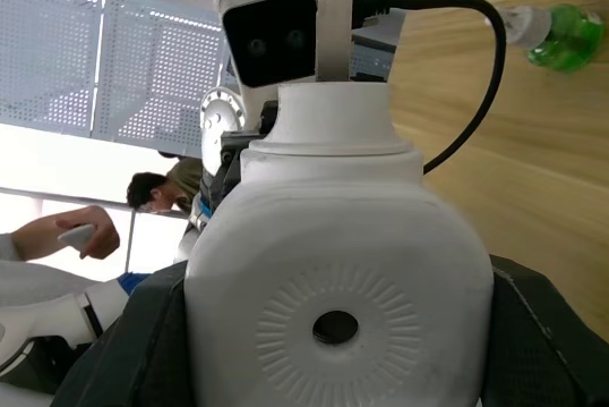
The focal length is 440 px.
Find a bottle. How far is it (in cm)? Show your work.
Position in the image: (560, 36)
Edges: (507, 42), (602, 35)
Apparent size = sqrt((602 - 507)^2 + (42 - 35)^2) = 95 px
Physical size ≈ 6.8 cm
Distance from the camera = focal length * physical size / apparent size = 440 * 6.8 / 95 = 31.5 cm
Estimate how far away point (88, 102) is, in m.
1.337
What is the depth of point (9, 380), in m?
0.280
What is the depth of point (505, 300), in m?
0.078
